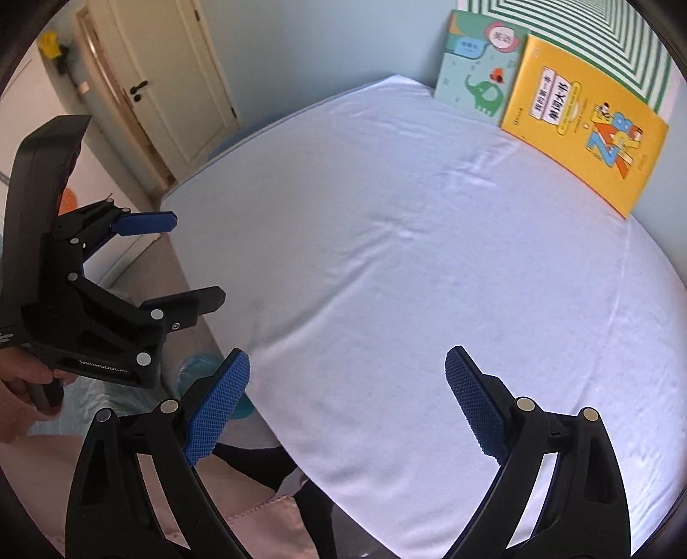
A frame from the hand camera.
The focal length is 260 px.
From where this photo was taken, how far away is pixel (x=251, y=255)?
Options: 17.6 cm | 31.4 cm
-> 31.4 cm
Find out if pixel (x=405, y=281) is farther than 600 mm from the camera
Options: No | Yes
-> No
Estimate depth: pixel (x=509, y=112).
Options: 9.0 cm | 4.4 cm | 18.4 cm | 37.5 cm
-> 37.5 cm
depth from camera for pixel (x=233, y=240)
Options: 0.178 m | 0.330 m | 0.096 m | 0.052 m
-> 0.330 m
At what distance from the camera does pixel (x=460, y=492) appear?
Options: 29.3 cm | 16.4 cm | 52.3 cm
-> 16.4 cm
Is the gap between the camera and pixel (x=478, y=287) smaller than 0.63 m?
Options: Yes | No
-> Yes
